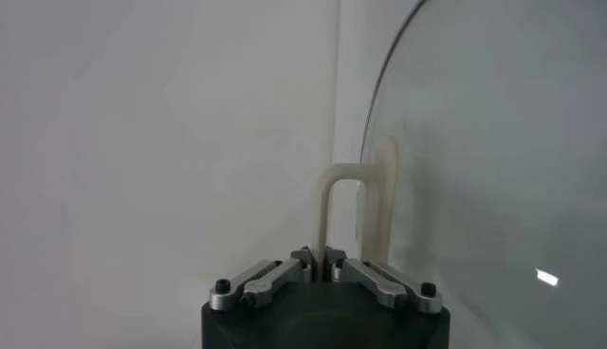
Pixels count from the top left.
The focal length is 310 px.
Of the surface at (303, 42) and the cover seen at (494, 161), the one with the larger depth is the surface at (303, 42).
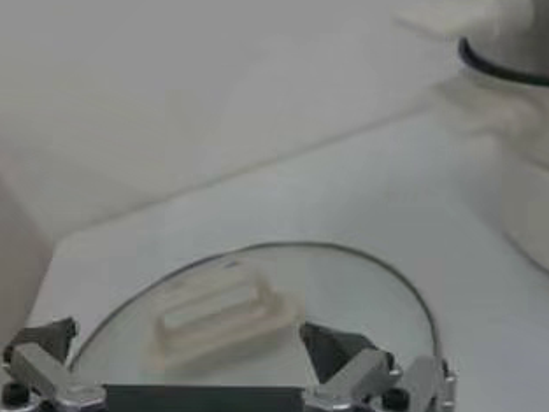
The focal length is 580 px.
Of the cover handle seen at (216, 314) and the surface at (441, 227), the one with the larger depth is the surface at (441, 227).
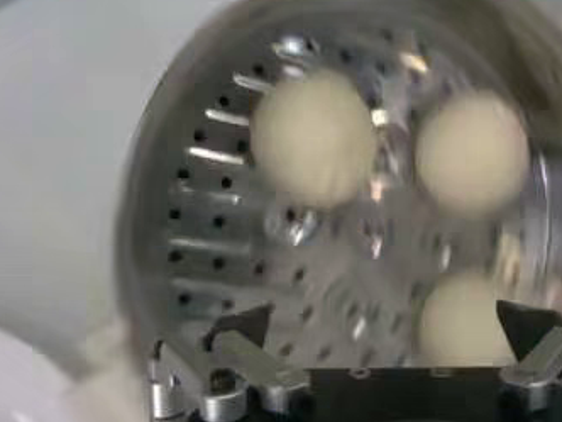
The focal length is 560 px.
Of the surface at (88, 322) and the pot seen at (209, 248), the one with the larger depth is the surface at (88, 322).
